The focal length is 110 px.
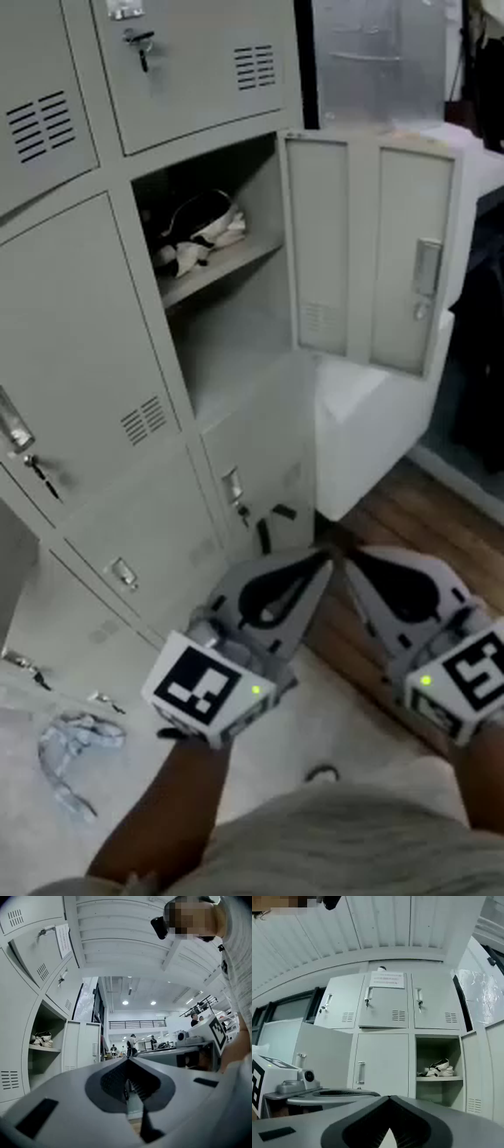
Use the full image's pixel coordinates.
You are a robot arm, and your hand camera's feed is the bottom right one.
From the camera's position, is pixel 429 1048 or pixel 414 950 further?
pixel 414 950

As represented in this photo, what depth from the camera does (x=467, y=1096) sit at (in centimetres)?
31.0

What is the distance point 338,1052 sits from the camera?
1.593 ft

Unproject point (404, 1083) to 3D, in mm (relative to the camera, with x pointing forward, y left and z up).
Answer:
(402, -110, -259)

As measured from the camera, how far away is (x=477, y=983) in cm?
58.3

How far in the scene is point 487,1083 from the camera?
9.79 inches

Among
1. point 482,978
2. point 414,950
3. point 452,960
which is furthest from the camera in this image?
point 414,950

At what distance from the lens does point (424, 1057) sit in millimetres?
755

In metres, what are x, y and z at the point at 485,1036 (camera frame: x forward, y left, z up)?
(0.310, -0.432, -0.040)

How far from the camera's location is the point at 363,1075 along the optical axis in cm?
44.7

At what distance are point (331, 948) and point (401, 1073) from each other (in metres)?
1.779

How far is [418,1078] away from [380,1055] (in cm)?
21.6

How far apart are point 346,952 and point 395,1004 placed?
142.2 cm

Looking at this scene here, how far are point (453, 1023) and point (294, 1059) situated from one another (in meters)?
0.779

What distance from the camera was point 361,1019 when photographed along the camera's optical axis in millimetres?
554

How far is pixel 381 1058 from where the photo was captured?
1.534ft

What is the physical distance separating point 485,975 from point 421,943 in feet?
3.200

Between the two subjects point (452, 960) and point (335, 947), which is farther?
point (335, 947)

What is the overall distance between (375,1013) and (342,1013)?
0.641 ft

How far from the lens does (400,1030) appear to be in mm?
512

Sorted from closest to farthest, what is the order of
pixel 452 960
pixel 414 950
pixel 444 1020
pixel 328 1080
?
pixel 328 1080, pixel 444 1020, pixel 452 960, pixel 414 950

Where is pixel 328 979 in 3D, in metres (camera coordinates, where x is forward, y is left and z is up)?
(1.630, 0.773, 0.670)

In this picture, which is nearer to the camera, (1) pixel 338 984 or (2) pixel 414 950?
(1) pixel 338 984
